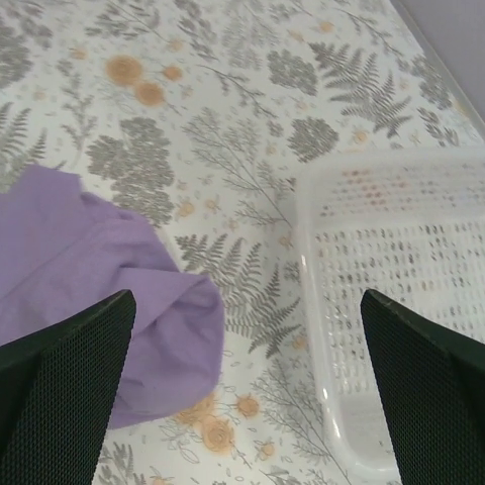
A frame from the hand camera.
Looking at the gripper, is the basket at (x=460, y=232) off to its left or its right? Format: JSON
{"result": "right"}
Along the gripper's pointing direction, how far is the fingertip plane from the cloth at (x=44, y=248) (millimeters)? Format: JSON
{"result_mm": 136}
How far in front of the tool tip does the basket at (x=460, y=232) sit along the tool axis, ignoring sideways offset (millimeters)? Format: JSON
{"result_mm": 235}
